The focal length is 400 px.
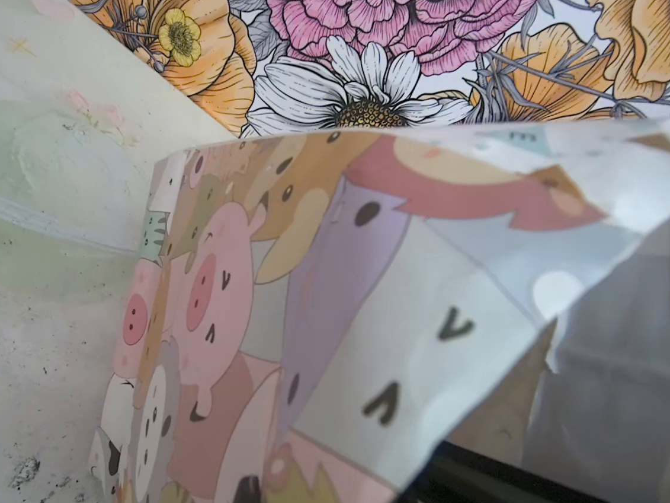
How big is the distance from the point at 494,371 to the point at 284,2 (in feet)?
1.763

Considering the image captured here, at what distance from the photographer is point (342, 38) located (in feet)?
1.762

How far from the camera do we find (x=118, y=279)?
0.318 meters

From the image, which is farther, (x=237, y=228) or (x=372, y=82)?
(x=372, y=82)

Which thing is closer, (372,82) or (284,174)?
(284,174)

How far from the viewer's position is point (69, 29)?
16.59 inches

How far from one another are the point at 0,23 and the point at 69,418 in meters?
0.370

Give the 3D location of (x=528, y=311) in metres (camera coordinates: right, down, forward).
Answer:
(0.029, 0.009, 0.069)

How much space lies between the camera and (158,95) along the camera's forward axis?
48.5 centimetres

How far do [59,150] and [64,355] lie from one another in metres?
0.187

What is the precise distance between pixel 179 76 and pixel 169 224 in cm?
40.3

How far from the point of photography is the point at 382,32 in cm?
53.7

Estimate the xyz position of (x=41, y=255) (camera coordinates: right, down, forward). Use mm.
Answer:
(-230, 2, 277)

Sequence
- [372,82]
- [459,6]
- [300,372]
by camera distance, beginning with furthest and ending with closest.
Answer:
[372,82] → [459,6] → [300,372]

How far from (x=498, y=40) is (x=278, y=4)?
0.277 meters

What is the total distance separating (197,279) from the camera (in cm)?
16.3

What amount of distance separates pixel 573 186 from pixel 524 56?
57.4 centimetres

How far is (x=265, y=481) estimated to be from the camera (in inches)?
3.30

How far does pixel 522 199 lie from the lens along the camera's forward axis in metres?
0.077

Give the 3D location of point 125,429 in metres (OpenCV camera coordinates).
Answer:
(-0.121, 0.096, 0.208)

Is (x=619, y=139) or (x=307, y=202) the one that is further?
(x=307, y=202)

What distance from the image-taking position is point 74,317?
0.903ft

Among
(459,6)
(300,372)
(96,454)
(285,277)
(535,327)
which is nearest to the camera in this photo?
(535,327)
